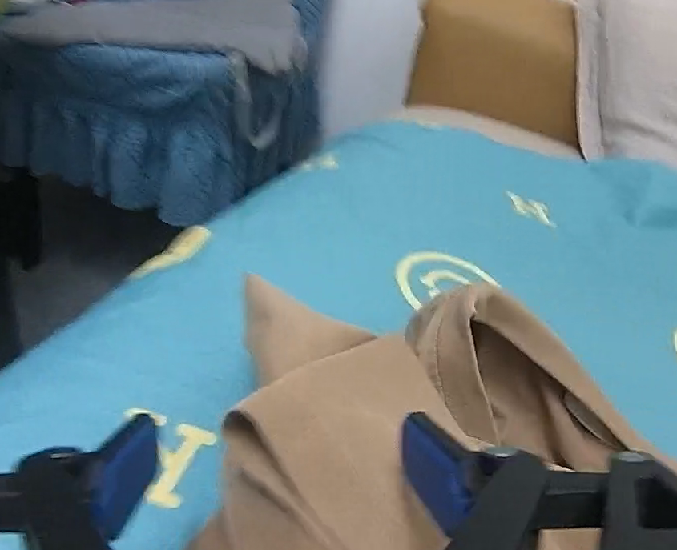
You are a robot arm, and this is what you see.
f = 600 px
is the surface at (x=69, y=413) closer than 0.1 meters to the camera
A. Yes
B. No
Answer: B. No
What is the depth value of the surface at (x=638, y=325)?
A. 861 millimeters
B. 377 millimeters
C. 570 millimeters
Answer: B. 377 millimeters
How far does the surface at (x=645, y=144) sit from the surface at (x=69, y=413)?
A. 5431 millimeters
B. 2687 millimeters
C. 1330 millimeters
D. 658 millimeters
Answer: D. 658 millimeters
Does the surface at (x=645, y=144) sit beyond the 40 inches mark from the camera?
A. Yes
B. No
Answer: B. No
